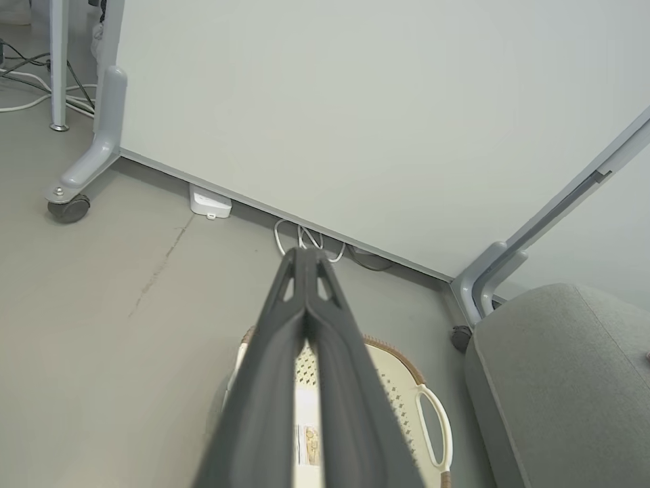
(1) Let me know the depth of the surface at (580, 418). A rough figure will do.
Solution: 19 inches
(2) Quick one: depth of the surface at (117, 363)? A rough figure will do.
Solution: 19 inches
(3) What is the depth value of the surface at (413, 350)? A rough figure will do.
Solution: 31 inches
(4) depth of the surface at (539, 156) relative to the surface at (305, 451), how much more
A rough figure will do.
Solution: 10 inches
